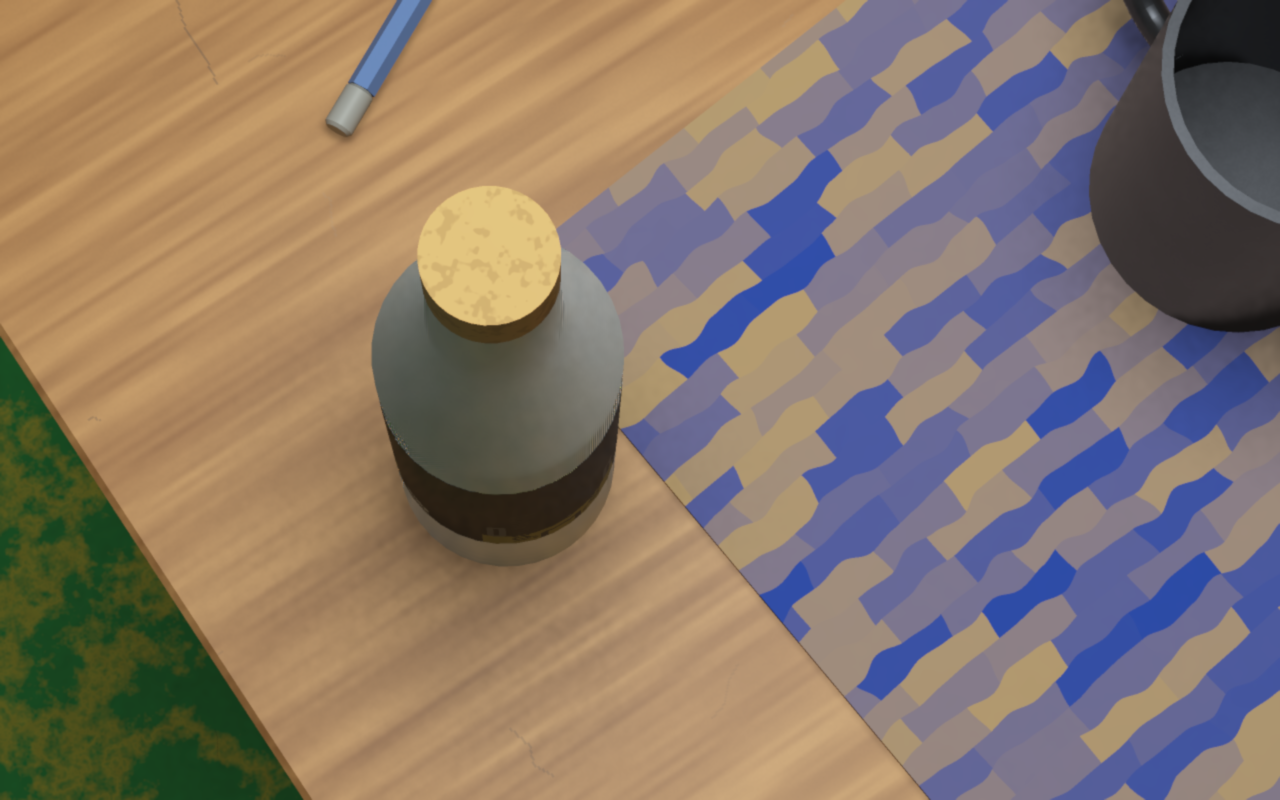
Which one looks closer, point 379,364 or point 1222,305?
point 379,364

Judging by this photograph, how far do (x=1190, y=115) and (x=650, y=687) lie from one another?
0.225 meters

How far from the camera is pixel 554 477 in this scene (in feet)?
2.501

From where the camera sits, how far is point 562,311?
70.1 centimetres

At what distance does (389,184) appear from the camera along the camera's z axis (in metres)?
0.901

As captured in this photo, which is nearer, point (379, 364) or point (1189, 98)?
point (379, 364)

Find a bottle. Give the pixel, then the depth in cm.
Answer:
(500, 381), 70.6 cm

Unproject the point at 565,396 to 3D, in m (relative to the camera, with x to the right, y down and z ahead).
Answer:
(-0.017, -0.001, 0.726)

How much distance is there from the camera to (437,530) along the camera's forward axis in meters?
0.858

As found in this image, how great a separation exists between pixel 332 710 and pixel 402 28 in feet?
0.638

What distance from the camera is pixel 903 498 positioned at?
0.884 m

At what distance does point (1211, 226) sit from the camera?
813 mm

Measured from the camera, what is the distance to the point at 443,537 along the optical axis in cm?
86.2

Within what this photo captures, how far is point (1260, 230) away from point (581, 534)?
0.206m

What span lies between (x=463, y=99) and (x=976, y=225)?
15.1 cm

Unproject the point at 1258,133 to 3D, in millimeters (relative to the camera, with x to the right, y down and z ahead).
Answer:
(177, -76, 904)

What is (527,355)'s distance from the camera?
2.273 ft
